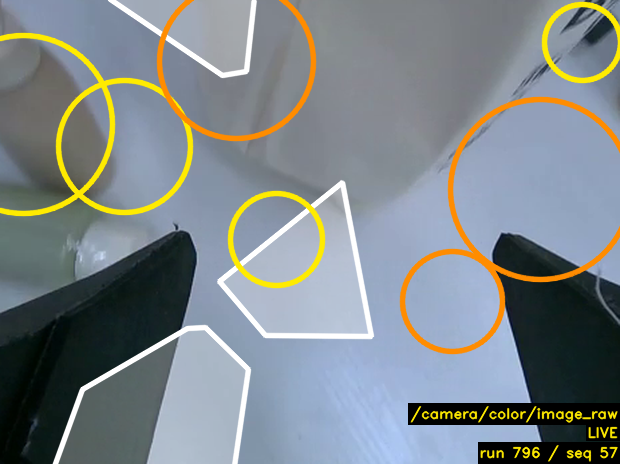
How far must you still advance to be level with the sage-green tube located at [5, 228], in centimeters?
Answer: Approx. 11.0 centimetres.
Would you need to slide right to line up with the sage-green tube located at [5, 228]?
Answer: No.
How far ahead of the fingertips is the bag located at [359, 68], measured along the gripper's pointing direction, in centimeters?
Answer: Approx. 13.6 centimetres.
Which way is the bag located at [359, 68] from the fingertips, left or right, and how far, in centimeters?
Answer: 0.4 centimetres to the right.
